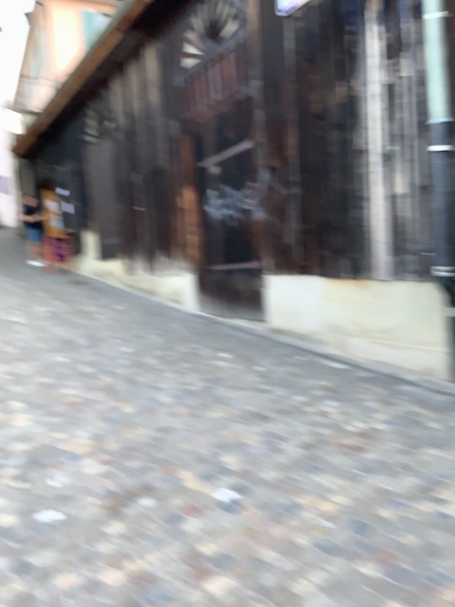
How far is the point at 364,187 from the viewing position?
15.7ft

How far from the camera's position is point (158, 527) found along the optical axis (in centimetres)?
246

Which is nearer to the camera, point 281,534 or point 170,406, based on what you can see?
point 281,534

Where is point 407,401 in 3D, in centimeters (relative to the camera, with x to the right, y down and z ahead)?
(129, 70, 392)

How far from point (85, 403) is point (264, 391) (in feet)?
4.53

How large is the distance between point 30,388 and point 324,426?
241 centimetres

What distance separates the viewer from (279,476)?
2.88 meters

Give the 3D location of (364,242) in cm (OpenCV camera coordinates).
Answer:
(122, -54, 483)

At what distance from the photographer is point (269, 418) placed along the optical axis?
371 cm

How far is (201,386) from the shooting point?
450 centimetres

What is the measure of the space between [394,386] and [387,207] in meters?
1.49

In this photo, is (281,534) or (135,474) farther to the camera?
(135,474)

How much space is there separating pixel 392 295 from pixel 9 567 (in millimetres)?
3558

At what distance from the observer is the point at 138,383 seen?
15.0ft

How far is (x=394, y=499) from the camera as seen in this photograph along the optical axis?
2.62m

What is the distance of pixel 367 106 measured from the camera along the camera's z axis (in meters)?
4.67

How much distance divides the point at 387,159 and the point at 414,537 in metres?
3.16

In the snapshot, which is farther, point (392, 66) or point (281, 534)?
point (392, 66)

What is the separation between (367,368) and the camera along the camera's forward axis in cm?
492

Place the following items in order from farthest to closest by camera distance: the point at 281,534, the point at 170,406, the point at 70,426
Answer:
the point at 170,406 > the point at 70,426 > the point at 281,534

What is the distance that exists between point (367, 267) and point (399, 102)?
140cm

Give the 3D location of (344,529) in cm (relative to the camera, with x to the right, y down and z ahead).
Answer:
(51, 98, 238)

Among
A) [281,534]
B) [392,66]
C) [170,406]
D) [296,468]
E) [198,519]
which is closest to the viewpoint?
[281,534]
